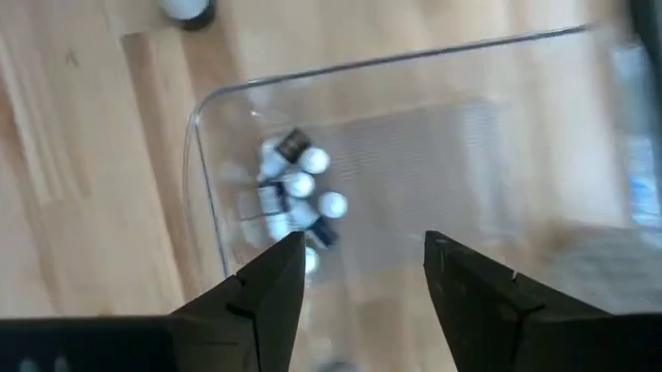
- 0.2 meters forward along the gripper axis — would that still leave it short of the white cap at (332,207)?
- no
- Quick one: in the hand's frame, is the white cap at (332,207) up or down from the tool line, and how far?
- Shift 1.6 inches down.
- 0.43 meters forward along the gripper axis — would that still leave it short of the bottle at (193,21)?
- no
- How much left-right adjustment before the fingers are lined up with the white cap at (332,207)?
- Best guess: 0.5 inches left.
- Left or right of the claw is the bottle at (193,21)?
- Hmm, left.
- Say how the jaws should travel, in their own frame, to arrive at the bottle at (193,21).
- Move the gripper 4.6 inches left, 3.3 inches up and 7.3 inches forward.
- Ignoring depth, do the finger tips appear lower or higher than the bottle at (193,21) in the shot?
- The finger tips are lower in the shot.
